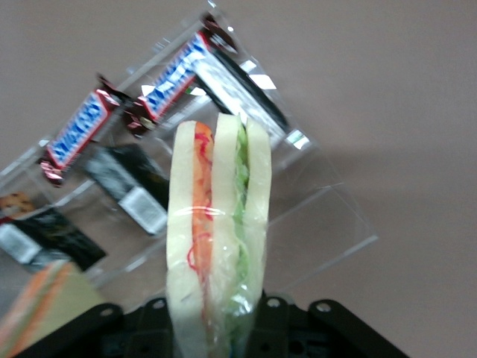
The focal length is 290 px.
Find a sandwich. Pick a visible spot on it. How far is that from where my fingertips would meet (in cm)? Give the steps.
Where the fingertips would meet: at (223, 278), depth ≈ 15.5 cm
Sandwich: at (220, 171), depth ≈ 12.1 cm
Forward = object depth − fingertip depth = 12.1 − 15.5 = -3.4 cm
Right of the fingertips ≈ 0.1 cm
Down from the fingertips ≈ -5.6 cm
Total distance = √(forward² + right² + down²) = √((-3.4)² + 0.1² + (-5.6)²) = 6.6 cm
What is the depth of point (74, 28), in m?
0.33
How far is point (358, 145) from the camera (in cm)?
32.3
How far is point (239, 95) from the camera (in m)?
0.19
